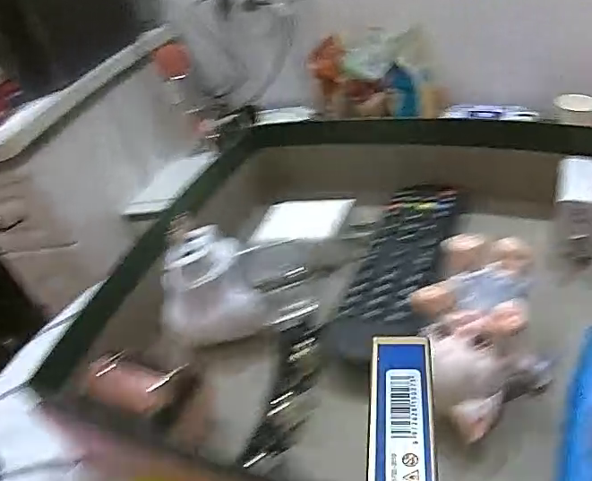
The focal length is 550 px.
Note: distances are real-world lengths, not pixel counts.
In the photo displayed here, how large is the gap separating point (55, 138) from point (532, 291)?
99.5 centimetres

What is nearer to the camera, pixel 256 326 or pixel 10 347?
pixel 256 326

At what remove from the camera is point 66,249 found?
1077 millimetres

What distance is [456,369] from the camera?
0.194 m

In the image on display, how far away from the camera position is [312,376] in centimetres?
25.4

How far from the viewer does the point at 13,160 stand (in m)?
0.956

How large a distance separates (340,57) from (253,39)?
0.824 feet

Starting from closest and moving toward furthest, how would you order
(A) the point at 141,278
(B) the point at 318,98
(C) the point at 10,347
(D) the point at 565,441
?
(D) the point at 565,441, (A) the point at 141,278, (B) the point at 318,98, (C) the point at 10,347

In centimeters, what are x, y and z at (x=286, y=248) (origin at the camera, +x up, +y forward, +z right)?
(-0.4, 30.4, -0.5)

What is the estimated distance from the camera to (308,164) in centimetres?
38.0

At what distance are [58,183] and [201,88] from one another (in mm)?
384

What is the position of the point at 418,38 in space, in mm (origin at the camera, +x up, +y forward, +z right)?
(416, 1050, 225)

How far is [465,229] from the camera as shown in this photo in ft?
1.028

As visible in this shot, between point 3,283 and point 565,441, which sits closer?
point 565,441

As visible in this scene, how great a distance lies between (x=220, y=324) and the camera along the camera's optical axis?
27.9 cm

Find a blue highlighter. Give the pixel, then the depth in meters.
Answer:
(591, 440), 0.171 meters

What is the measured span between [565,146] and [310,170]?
170 mm

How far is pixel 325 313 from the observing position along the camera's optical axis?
0.291 m
